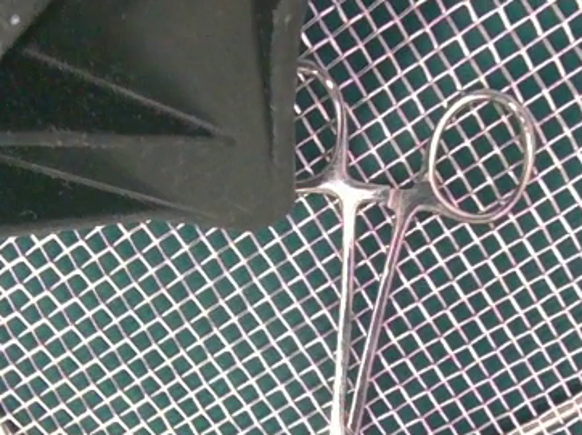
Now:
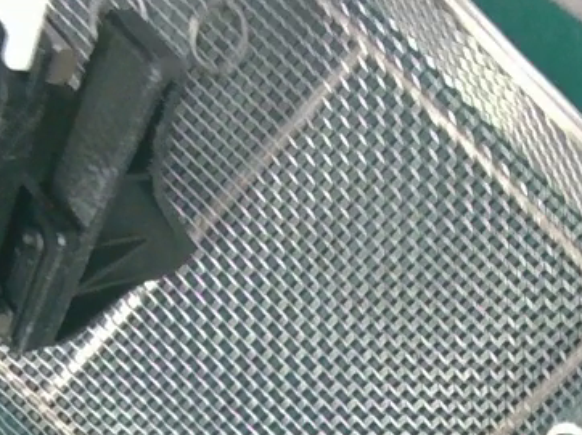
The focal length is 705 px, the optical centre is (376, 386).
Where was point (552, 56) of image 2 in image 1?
out of view
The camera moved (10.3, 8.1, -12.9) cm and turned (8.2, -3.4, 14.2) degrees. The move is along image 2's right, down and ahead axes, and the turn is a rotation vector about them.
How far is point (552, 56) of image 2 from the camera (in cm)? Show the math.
In image 1: out of view, so can't triangulate
Depth ≈ 28.6 cm
